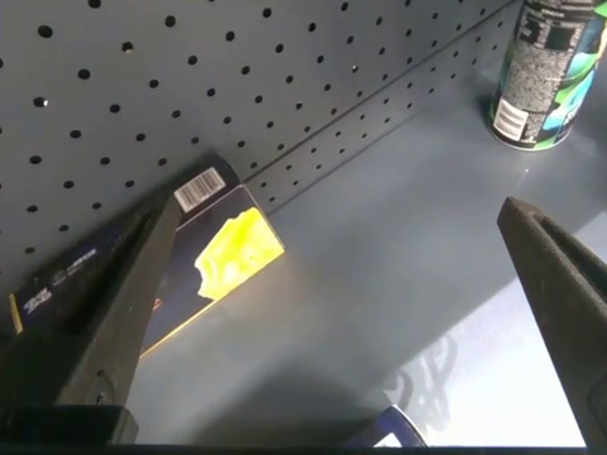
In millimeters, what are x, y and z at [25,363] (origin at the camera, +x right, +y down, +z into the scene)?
(-46, 22, 69)

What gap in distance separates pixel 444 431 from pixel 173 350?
0.20 m

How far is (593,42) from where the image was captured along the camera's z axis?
0.25 meters

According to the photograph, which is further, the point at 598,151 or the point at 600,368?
the point at 598,151

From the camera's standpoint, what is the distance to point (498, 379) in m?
0.27

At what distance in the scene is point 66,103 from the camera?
20.9cm

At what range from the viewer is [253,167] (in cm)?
31.5

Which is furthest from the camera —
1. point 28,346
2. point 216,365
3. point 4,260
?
point 216,365

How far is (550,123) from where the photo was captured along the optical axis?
310 millimetres

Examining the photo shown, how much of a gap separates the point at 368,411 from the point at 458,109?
10.52 inches

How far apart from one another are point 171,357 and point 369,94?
0.840 feet

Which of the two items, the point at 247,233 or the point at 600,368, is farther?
the point at 247,233

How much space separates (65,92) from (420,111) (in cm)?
28.4

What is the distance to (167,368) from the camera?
12.62 inches

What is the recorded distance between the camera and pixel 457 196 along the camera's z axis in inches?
13.38

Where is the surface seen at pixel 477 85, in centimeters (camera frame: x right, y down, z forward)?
(15.9, -13.0, 38.1)

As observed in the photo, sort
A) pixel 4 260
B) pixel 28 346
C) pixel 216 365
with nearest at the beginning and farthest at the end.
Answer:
pixel 28 346 → pixel 4 260 → pixel 216 365

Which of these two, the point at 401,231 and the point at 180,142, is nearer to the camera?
the point at 180,142

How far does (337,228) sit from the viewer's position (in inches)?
13.65

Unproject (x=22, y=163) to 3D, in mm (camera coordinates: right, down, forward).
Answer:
(-146, -33, 217)

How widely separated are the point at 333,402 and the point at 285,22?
0.24 metres

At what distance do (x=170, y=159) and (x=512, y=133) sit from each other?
262mm

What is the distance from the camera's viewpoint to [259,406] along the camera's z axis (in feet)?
0.96
